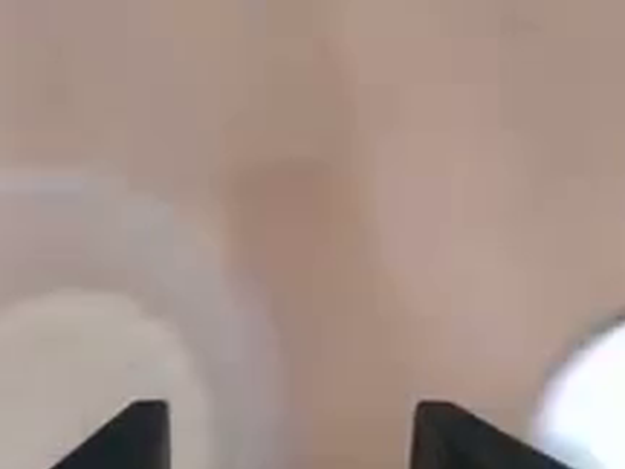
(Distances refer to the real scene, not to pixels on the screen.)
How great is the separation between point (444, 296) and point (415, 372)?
24 millimetres

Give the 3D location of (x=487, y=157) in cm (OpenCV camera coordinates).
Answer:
(5.2, -2.3, 28.7)

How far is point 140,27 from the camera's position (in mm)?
325

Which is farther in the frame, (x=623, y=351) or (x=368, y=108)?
(x=368, y=108)

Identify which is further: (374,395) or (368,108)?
(368,108)

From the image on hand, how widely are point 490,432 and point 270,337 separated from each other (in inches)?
7.68

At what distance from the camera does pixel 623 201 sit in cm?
27.6

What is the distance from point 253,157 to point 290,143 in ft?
0.042

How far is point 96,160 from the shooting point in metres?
0.313

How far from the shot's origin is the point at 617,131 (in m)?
0.282

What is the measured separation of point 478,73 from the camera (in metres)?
0.296

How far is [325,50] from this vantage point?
30.8 centimetres

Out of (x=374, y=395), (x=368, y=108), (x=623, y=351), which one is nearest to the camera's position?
(x=623, y=351)

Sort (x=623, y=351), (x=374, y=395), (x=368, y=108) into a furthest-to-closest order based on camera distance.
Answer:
(x=368, y=108) → (x=374, y=395) → (x=623, y=351)

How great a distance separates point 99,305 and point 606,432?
0.541ft

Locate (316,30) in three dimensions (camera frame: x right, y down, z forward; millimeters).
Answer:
(1, -67, 311)

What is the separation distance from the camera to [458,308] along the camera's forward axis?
0.904 feet

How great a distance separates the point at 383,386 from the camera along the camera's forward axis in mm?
273

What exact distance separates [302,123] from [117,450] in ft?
0.746

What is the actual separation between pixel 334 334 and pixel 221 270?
0.136 feet

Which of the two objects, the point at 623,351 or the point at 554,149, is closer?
the point at 623,351

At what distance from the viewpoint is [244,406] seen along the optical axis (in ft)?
0.896

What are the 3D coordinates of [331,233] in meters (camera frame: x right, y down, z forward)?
(0.005, 0.000, 0.290)
